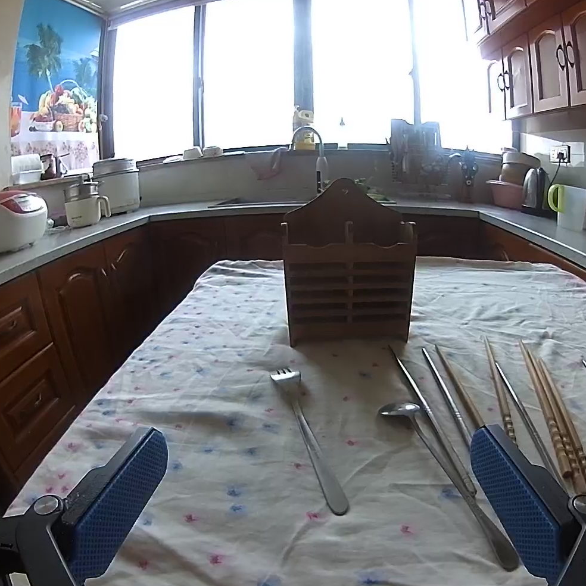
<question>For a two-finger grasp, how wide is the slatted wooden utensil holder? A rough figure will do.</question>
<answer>Close to 143 millimeters.</answer>
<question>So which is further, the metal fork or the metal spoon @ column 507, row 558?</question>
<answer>The metal fork is farther.</answer>
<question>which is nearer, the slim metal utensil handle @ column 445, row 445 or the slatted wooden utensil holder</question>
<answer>The slim metal utensil handle is closer.</answer>
